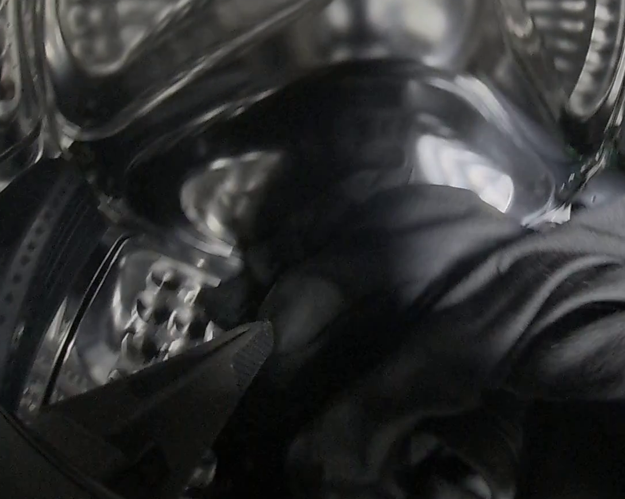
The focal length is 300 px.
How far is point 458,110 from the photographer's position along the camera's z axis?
163 millimetres

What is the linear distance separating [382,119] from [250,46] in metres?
0.093

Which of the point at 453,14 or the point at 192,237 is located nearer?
the point at 453,14

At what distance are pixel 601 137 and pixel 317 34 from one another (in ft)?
0.930

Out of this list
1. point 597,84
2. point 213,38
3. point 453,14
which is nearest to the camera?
point 453,14

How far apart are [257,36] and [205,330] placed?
19.8 centimetres

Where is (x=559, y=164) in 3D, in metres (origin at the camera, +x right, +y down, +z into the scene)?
(0.228, -0.071, 0.207)

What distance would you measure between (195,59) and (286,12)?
60 mm

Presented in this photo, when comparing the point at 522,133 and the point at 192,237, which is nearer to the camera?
the point at 522,133

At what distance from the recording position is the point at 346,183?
7.61 inches

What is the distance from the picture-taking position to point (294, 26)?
0.415 feet

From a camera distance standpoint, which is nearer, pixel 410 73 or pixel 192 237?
pixel 410 73

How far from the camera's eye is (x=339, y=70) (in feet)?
0.471

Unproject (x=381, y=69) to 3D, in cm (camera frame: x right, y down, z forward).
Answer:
(3.4, -9.9, 14.1)

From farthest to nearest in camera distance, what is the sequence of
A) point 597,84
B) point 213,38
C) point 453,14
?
1. point 597,84
2. point 213,38
3. point 453,14

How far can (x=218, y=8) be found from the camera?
4.97 inches

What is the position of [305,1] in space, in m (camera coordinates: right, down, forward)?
(-0.011, -0.119, 0.116)

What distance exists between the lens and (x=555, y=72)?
14.9 cm

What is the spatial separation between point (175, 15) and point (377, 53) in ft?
0.382

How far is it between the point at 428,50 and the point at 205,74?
0.419ft

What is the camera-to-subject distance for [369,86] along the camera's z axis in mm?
152

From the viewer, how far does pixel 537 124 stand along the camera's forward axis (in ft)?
0.582

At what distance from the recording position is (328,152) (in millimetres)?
200
